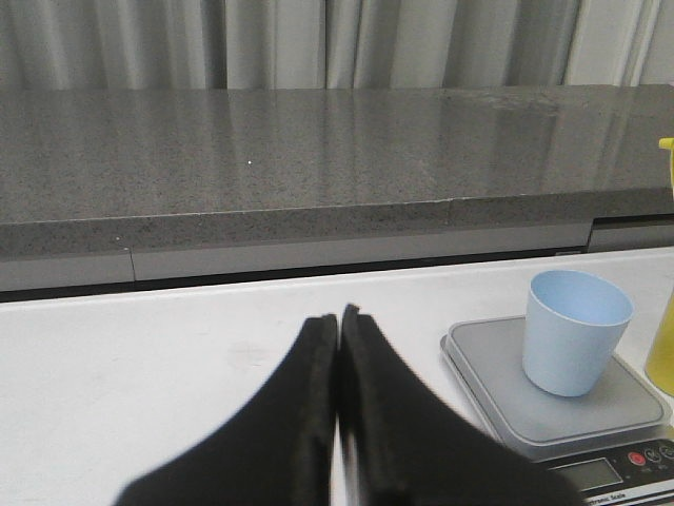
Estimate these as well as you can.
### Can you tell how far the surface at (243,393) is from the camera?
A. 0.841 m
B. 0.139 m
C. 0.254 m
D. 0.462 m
D

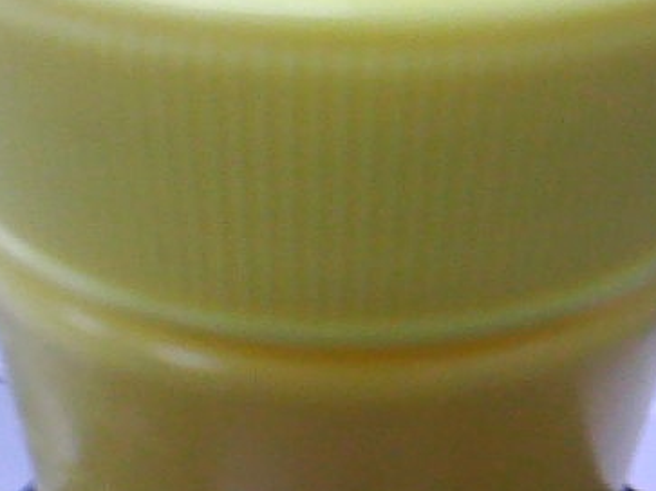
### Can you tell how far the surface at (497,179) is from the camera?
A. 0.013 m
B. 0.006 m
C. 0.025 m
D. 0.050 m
D

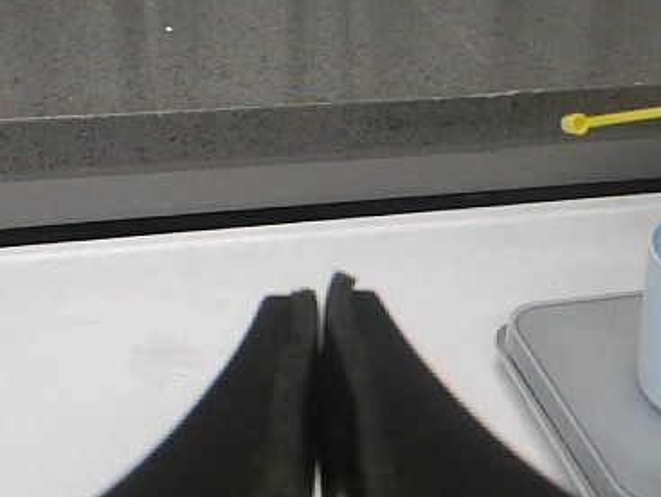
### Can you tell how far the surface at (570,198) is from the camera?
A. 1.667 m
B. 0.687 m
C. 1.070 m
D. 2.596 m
B

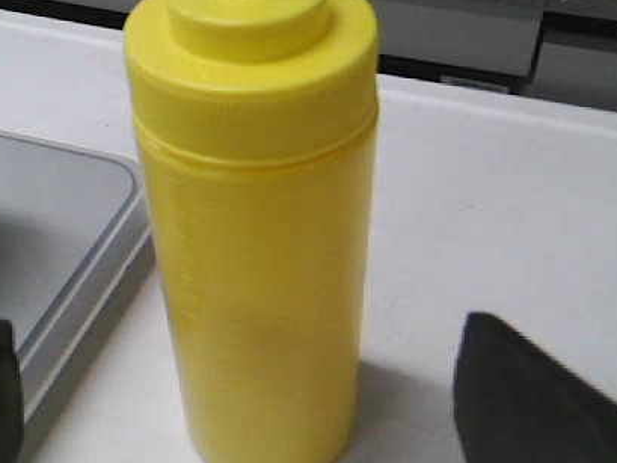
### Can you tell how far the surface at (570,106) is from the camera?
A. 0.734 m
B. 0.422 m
B

